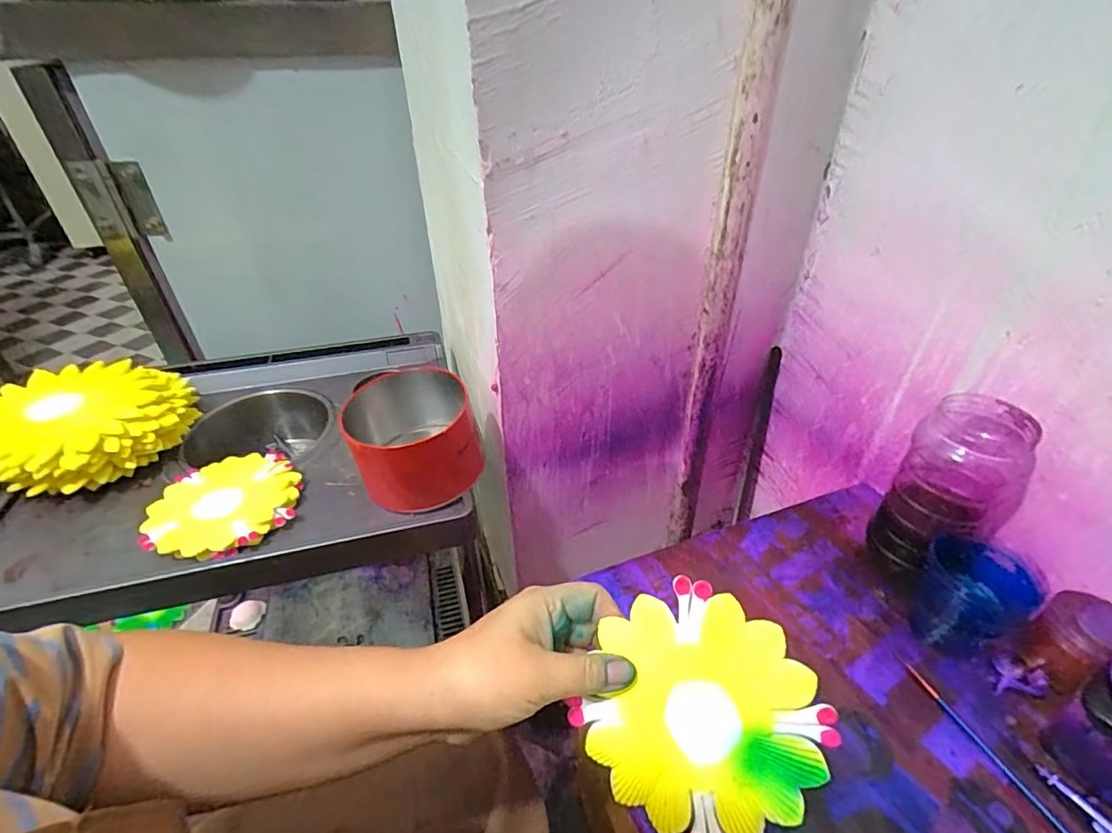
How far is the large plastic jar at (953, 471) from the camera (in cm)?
46.0
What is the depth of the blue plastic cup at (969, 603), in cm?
43.1
